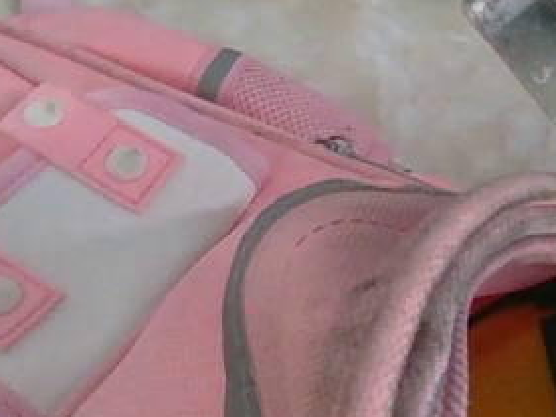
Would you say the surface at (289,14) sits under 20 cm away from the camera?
No
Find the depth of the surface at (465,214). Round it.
~8 cm
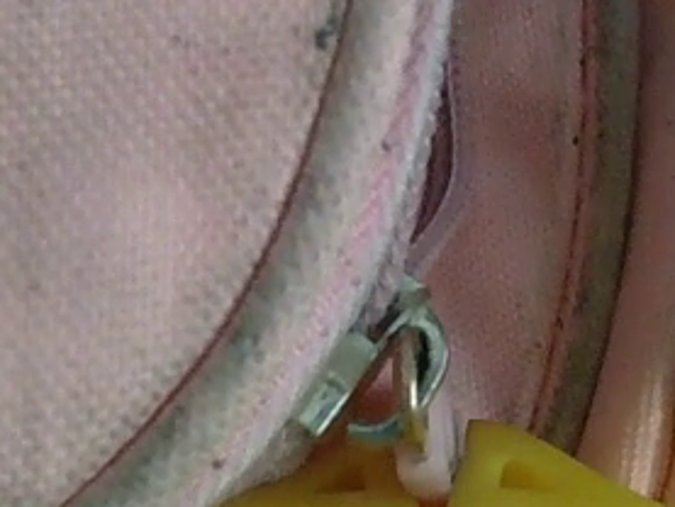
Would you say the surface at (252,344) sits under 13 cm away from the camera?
Yes
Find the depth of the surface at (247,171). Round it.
~7 cm
